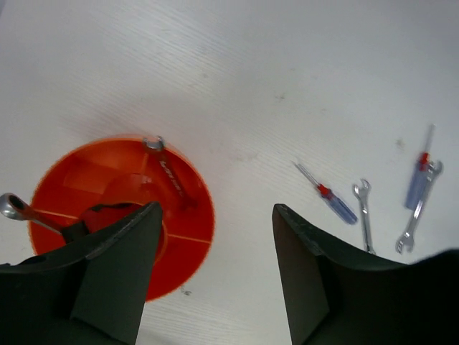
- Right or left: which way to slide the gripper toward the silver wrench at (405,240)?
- right
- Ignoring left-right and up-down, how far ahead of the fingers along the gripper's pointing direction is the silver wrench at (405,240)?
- 11.8 cm
